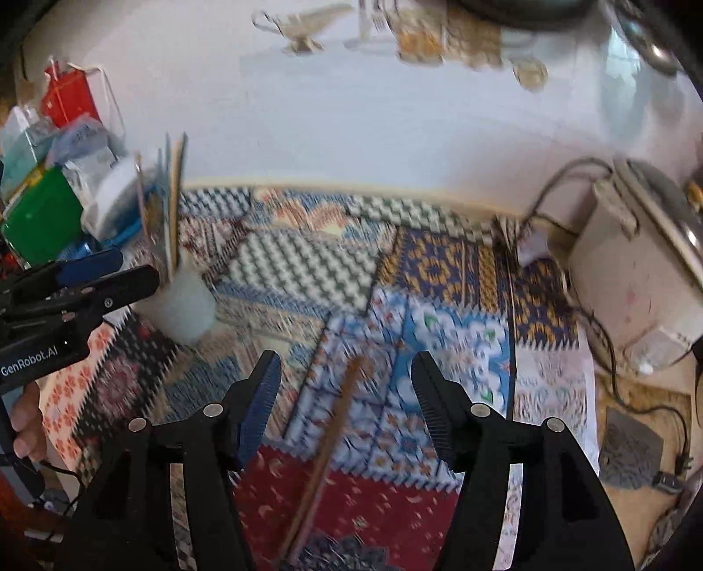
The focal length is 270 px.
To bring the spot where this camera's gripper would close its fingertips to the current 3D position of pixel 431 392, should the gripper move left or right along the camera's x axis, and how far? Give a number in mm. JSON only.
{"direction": "right", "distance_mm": 32}

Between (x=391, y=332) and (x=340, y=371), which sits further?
(x=391, y=332)

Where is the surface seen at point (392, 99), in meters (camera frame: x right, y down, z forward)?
(0.062, -0.241, 0.277)

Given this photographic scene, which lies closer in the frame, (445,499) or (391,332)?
(445,499)

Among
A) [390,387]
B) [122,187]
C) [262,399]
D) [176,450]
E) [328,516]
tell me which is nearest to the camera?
[176,450]

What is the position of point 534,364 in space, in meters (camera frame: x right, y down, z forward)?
(0.221, 0.086, 0.249)

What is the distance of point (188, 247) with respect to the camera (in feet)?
1.322

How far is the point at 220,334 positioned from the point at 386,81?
374 millimetres

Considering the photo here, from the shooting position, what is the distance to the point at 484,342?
0.273 meters

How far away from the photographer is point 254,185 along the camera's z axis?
1.397 ft

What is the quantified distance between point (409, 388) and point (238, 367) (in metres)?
0.183

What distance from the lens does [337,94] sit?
11.34 inches

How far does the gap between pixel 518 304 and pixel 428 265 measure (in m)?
0.134

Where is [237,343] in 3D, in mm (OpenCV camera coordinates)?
(-123, 61, 295)

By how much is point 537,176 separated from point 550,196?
4.2 centimetres

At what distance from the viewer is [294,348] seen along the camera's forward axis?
28.9 centimetres

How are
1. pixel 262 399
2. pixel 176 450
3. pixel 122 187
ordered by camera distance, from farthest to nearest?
pixel 122 187
pixel 262 399
pixel 176 450

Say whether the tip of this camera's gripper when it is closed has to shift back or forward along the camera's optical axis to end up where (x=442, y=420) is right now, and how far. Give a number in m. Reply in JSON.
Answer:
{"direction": "back", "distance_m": 0.050}

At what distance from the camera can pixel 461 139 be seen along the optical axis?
295 mm

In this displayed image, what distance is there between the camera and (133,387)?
26.0cm

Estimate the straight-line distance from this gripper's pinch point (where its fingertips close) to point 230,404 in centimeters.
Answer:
6.2

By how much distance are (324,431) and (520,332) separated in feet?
0.821

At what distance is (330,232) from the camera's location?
39.1 cm

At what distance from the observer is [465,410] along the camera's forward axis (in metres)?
0.077

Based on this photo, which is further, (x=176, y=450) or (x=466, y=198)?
(x=466, y=198)

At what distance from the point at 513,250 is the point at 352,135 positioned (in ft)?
0.854

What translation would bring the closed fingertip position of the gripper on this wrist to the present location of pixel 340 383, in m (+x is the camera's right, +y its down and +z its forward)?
(-0.004, 0.057, 0.134)
